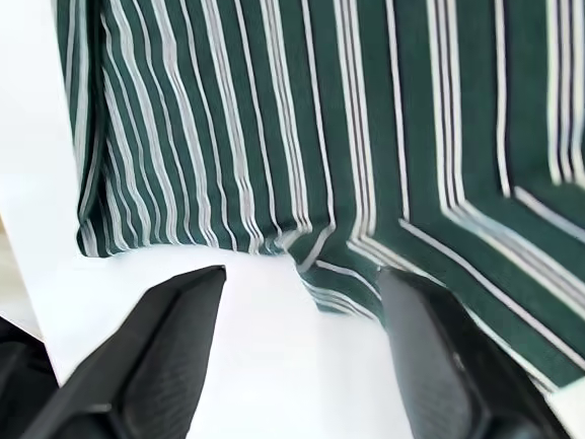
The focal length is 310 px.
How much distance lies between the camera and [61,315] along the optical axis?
0.372 m

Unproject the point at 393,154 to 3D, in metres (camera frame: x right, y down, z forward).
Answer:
(0.043, -0.027, 0.133)

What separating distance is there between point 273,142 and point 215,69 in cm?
5.2

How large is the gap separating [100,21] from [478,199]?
254mm

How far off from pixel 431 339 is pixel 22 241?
0.470 m

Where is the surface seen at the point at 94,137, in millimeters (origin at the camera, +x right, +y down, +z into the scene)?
(-154, -63, 245)

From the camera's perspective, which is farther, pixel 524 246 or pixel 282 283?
pixel 282 283

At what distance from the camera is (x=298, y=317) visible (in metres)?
0.180

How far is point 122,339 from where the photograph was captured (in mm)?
59

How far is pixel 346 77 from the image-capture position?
5.36 inches

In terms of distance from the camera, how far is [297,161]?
160mm

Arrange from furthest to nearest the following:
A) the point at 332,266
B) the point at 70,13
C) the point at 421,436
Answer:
the point at 70,13
the point at 332,266
the point at 421,436

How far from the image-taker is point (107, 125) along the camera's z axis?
240mm

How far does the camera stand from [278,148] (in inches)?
6.46

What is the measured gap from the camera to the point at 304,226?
6.52 inches

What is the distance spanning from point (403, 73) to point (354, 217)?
62mm

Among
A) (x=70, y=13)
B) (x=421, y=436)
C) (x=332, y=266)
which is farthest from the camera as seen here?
(x=70, y=13)

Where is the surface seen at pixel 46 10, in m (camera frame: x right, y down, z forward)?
(-0.183, -0.155, 0.237)

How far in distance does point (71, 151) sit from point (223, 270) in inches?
9.86

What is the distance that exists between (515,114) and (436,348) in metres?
0.096

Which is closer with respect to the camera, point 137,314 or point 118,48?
point 137,314

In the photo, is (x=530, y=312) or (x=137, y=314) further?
(x=530, y=312)

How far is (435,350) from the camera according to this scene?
6.1cm
